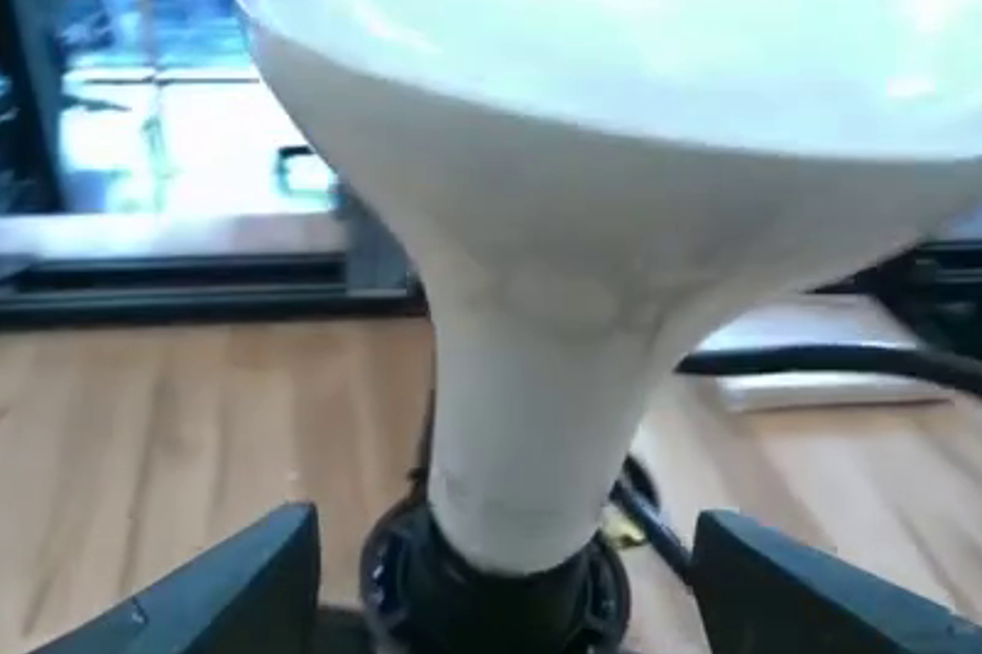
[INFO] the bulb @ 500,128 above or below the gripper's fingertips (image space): Above
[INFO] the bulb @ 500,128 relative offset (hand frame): Right 0.2 cm / up 5.4 cm / forward 1.8 cm
